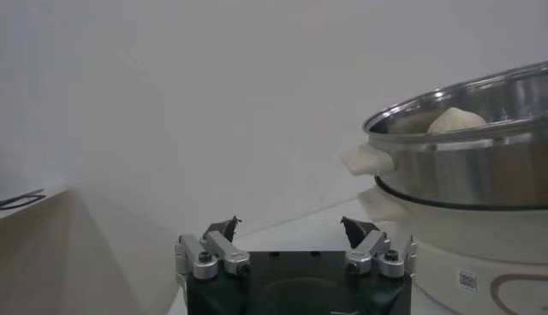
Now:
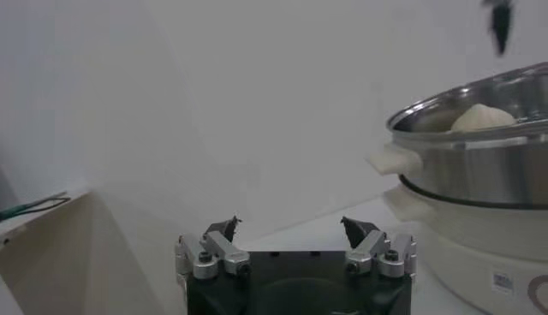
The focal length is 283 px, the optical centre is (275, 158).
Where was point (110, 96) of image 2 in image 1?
[89, 92]
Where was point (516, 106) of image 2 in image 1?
[487, 110]
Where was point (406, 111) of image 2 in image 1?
[383, 114]
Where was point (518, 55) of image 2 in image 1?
[495, 61]
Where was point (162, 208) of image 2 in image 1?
[142, 207]
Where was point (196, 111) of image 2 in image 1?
[178, 109]
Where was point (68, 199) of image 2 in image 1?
[44, 197]
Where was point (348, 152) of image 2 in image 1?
[331, 153]
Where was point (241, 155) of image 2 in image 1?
[224, 154]
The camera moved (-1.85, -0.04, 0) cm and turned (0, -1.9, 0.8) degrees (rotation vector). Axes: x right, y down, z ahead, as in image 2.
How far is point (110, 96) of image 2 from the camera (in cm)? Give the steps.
In image 1: (89, 92)
Lens distortion: small
Without the rotation = (89, 92) rotated by (0, 1.9, -0.8) degrees = (101, 96)
Parallax in x = 101 - 110 = -9 px, too small to triangulate
Estimated depth ~ 60.7 cm
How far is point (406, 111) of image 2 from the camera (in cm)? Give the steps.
In image 1: (383, 114)
Lens distortion: small
Without the rotation = (383, 114) rotated by (0, 1.9, -0.8) degrees = (393, 112)
Parallax in x = 393 - 406 = -13 px
Pixels from centre = 393 - 275 = 118 px
Depth = (focal length * move right - pixels from centre * move ahead) / parallax = (283 * (-1.85) - 118 * 0) / (-13) = (-523.55 - 0) / (-13) = -523.55 / (-13) = 40.3 cm
